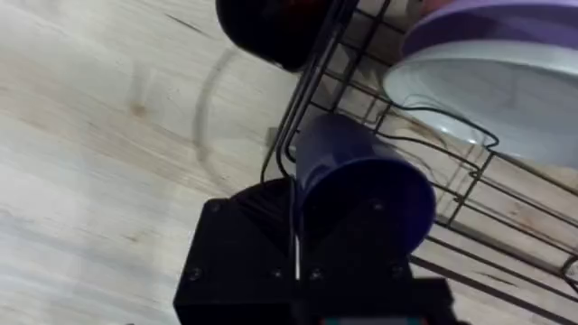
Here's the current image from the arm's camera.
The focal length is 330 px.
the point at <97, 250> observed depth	329 millimetres
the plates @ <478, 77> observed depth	215 millimetres
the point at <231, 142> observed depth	304 millimetres
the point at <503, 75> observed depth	201 millimetres
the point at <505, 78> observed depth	204 millimetres
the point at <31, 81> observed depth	280 millimetres
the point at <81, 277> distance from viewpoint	337 millimetres
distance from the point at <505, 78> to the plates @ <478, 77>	16 millimetres
